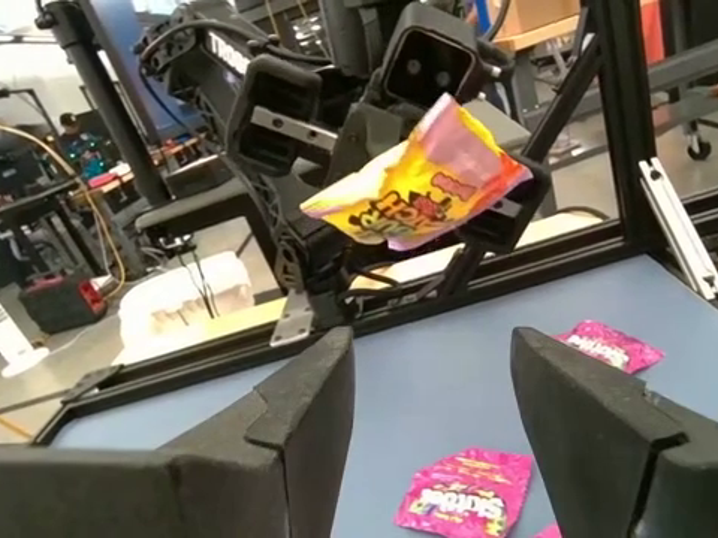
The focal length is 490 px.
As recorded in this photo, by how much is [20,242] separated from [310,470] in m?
4.554

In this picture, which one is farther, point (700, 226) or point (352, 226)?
point (700, 226)

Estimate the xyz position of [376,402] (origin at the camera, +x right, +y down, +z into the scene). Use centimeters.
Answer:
(1.7, 12.5, 45.0)

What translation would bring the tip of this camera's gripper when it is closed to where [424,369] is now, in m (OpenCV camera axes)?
(0.047, 0.078, 0.361)

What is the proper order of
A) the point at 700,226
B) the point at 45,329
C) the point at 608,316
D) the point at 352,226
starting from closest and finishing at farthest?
1. the point at 352,226
2. the point at 608,316
3. the point at 700,226
4. the point at 45,329

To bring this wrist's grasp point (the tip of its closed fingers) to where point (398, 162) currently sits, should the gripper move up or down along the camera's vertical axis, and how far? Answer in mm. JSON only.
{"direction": "up", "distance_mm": 57}

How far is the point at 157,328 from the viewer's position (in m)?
1.740

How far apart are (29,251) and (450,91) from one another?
4396mm

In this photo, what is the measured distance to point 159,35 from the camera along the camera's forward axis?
0.494 metres

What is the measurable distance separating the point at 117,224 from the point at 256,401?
14.297ft

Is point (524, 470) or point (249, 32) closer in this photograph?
point (524, 470)

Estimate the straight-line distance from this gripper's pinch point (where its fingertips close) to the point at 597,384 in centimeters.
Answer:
4.1

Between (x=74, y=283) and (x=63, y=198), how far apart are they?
713mm

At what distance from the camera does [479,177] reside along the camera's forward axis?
0.179 meters

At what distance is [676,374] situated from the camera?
35.0 centimetres

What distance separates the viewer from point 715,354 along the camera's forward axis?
1.151 feet

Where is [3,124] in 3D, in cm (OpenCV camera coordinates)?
(-270.8, -110.3, 387.0)

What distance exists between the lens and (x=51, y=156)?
385.2 cm

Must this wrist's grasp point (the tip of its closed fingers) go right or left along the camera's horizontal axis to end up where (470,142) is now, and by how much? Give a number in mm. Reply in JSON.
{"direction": "right", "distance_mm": 22}

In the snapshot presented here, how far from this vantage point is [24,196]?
3839 millimetres

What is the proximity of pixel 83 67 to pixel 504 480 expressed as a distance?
998 mm

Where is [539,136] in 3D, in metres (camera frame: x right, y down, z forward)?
(0.180, -0.132, 0.473)

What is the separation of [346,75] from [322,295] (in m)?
0.281

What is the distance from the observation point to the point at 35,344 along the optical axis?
12.341 ft

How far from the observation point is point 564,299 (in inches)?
19.21

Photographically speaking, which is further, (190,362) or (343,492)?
(190,362)

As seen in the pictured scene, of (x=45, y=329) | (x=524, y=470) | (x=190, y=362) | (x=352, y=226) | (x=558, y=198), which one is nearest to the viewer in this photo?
(x=352, y=226)
